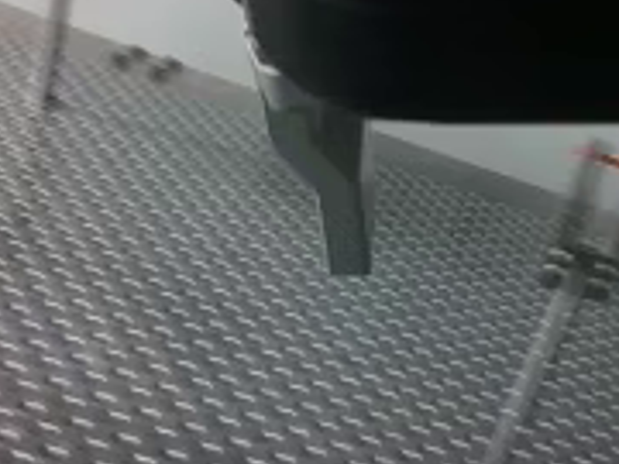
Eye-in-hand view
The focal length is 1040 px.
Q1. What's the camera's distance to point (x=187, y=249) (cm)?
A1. ~58.6 cm

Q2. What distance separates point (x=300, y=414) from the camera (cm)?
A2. ~47.7 cm

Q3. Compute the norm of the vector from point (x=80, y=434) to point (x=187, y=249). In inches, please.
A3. ~6.7 in

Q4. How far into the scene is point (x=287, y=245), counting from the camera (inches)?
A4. ~24.4 in

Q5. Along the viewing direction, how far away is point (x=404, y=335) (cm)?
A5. ~56.0 cm

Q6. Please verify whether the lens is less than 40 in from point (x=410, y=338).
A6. Yep

